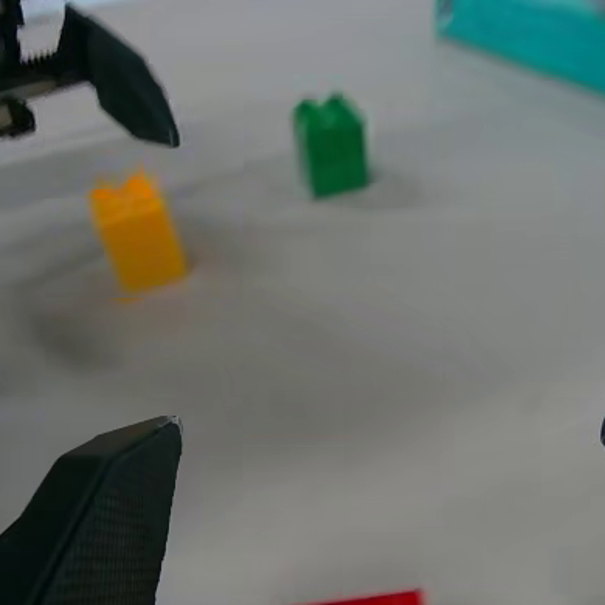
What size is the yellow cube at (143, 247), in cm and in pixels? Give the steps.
Real size ~ 4.4 cm
Endpoints: (119, 187), (159, 286)
Apparent size = sqrt((159 - 119)**2 + (286 - 187)**2) = 107 px
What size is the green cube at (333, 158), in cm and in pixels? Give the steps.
Real size ~ 4.4 cm
Endpoints: (324, 103), (339, 193)
Apparent size = sqrt((339 - 324)**2 + (193 - 103)**2) = 91 px
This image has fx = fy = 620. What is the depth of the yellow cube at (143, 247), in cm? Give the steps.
Depth = focal length * real size / apparent size = 620 * 4.4 / 107 = 25.5 cm
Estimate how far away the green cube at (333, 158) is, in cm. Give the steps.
Depth = focal length * real size / apparent size = 620 * 4.4 / 91 = 30.0 cm
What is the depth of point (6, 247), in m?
0.30
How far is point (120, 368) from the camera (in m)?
0.24
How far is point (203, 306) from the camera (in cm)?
25.8
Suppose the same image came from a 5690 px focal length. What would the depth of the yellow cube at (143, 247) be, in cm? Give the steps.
Depth = focal length * real size / apparent size = 5690 * 4.4 / 107 = 234.0 cm
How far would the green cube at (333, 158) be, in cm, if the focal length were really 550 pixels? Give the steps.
Depth = focal length * real size / apparent size = 550 * 4.4 / 91 = 26.6 cm
